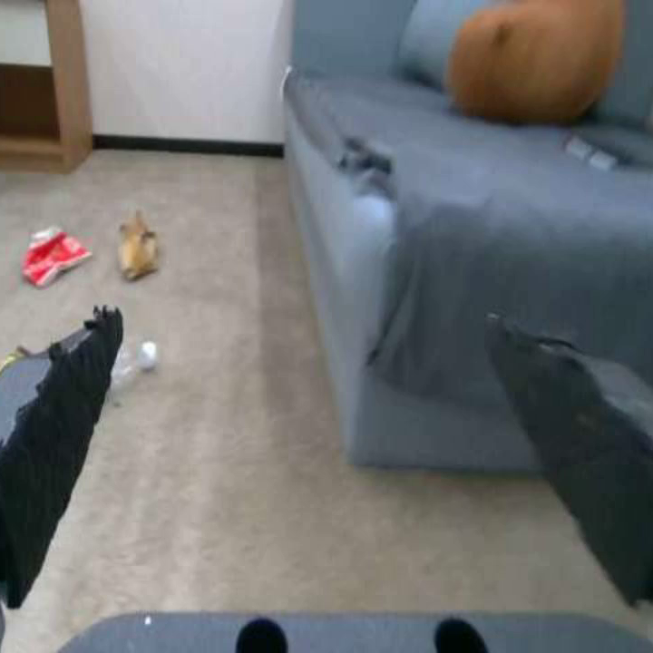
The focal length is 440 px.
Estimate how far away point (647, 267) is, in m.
0.46
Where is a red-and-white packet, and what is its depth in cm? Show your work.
Position in the image: (56, 252)
Opposite edges: (22, 271), (73, 237)
Apparent span = √((73 - 22)² + (271 - 237)²) = 61 px
Actual span ≈ 14.4 cm
Distance = focal length × actual span / apparent span = 440 × 14.4 / 61 = 103.9 cm
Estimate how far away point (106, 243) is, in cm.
116.4
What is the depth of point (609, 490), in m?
0.08
